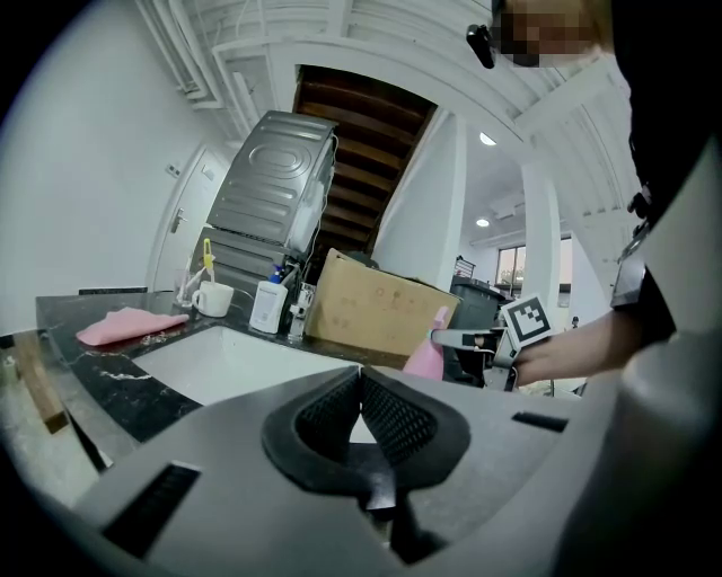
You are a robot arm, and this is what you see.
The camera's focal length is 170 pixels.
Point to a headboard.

Headboard not visible

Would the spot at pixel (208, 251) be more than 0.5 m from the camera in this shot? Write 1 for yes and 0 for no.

0

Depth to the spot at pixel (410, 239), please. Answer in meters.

1.409 m

